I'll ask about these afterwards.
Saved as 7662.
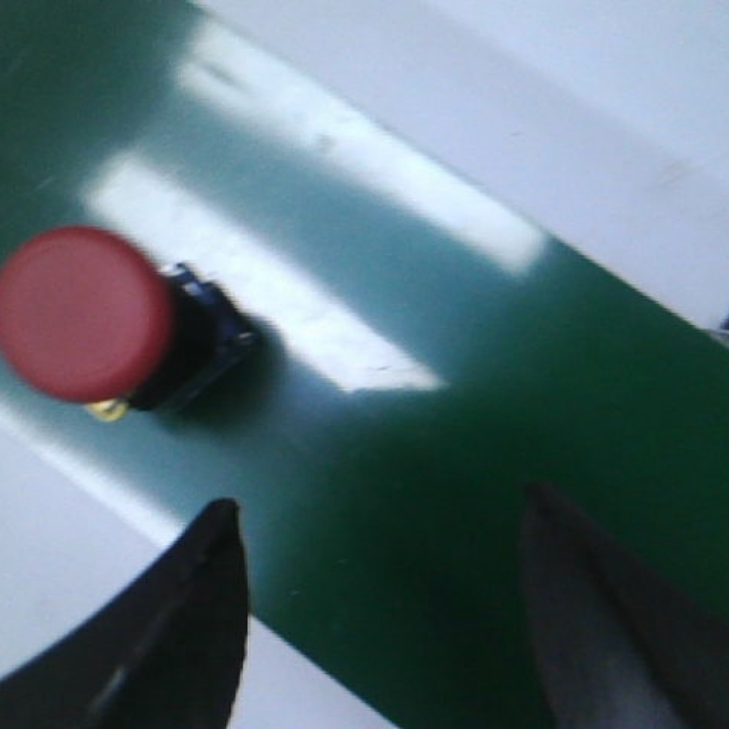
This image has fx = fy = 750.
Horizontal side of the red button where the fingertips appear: right
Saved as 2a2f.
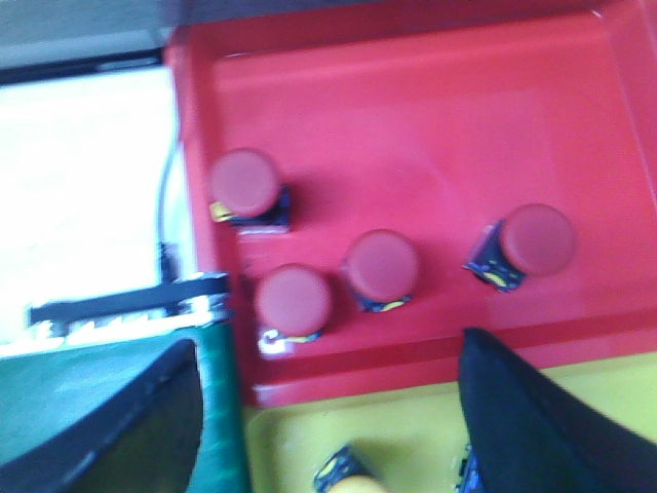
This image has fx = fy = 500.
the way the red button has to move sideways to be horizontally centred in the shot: left.
